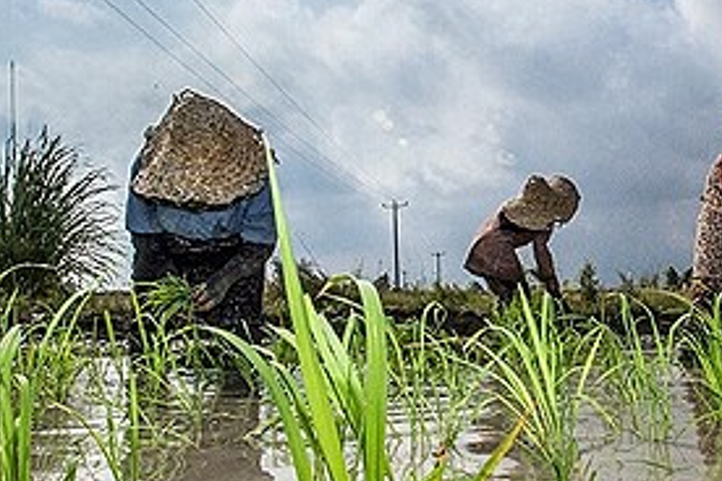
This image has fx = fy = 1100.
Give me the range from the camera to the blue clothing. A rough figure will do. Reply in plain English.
I'd say 3.4 metres.

